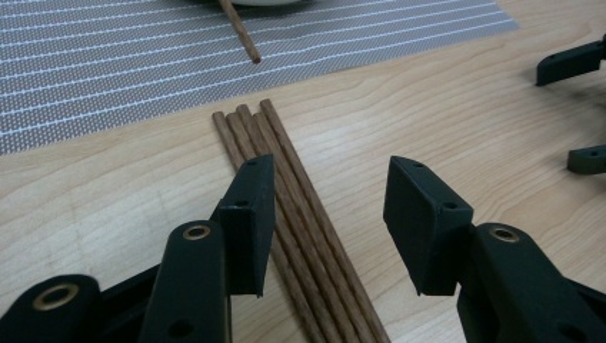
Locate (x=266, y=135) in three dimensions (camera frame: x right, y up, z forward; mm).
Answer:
(-21, 21, 176)

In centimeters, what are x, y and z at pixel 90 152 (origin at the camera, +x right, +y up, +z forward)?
(-10.9, 1.0, 15.9)

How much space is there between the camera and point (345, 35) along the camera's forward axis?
239 mm

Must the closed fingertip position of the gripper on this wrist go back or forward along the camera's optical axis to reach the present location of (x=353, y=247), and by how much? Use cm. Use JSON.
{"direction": "forward", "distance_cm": 4.7}

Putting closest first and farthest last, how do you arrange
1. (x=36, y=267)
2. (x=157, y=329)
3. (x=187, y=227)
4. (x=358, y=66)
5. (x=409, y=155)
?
(x=157, y=329) < (x=187, y=227) < (x=36, y=267) < (x=409, y=155) < (x=358, y=66)

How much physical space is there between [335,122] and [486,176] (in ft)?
0.34

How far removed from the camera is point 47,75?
17.5cm

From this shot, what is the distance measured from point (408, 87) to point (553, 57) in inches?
4.70

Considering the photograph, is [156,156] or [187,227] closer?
[187,227]

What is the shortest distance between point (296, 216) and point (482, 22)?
0.27 m

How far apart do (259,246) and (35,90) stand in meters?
0.17

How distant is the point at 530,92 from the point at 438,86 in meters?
0.09

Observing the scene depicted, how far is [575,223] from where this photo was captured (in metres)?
0.20

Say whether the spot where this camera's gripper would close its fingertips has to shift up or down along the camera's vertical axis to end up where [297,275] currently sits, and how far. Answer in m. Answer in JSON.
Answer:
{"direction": "down", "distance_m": 0.041}

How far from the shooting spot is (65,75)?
0.580 ft

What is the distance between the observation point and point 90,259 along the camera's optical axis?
13.6cm

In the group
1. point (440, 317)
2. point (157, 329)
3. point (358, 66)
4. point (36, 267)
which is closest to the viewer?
point (157, 329)

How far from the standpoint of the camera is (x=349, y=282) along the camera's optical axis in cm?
14.8

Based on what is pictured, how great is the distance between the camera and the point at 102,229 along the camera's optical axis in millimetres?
142

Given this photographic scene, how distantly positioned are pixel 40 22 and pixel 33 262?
15.3 centimetres

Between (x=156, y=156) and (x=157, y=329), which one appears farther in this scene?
(x=156, y=156)

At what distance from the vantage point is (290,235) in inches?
5.99

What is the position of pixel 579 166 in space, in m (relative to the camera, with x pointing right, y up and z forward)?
(0.185, 0.004, 0.206)

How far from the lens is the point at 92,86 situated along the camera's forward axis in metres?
0.18

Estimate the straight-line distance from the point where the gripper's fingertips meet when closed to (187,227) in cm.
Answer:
5.5

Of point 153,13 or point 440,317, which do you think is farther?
point 153,13

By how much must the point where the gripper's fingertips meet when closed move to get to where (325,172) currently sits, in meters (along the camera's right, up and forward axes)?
(0.003, 0.007, 0.065)
